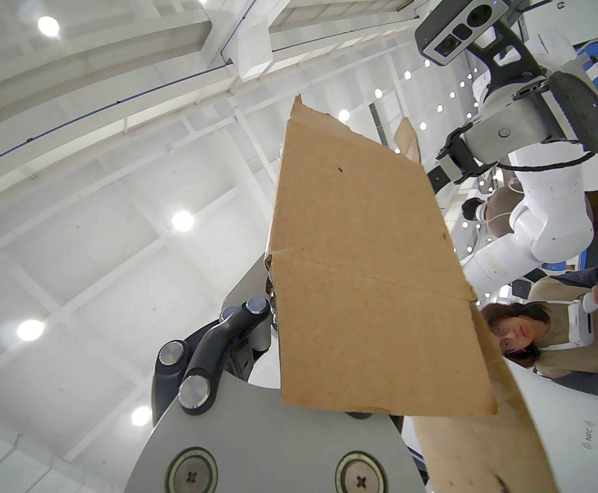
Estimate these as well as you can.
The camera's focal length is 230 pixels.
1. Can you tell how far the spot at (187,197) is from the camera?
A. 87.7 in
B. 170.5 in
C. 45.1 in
B. 170.5 in
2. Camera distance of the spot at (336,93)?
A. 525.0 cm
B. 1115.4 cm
A. 525.0 cm
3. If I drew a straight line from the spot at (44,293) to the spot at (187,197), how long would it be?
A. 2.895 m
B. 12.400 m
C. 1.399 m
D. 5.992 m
A. 2.895 m
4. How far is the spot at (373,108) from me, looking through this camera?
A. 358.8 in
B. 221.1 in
B. 221.1 in
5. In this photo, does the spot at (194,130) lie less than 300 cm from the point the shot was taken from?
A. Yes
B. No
B. No
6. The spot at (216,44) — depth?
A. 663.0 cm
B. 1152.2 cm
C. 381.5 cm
C. 381.5 cm
